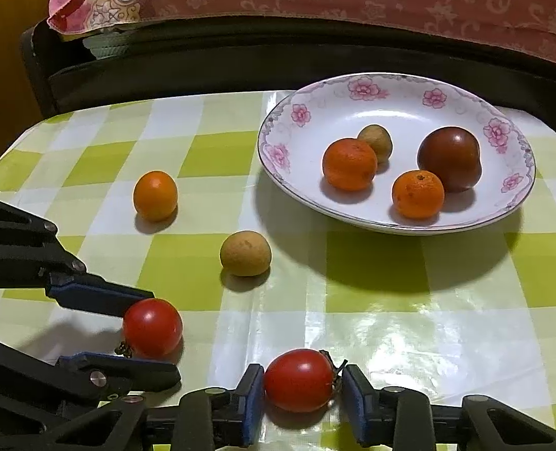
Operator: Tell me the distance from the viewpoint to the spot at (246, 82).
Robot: 35.0 centimetres
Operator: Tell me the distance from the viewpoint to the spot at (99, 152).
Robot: 32.0 centimetres
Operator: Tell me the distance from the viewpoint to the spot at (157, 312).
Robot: 16.7 centimetres
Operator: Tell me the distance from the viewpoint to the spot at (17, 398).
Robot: 10.1 centimetres
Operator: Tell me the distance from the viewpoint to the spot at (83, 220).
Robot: 26.0 centimetres
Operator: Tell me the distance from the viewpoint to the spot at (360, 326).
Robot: 18.0 centimetres
